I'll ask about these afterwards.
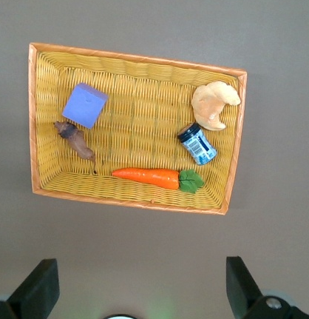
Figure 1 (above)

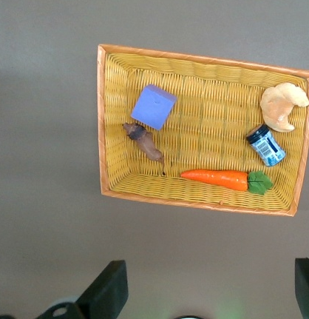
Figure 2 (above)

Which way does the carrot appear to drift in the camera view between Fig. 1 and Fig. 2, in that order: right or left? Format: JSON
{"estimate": "right"}
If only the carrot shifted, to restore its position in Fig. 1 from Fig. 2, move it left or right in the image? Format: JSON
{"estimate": "left"}
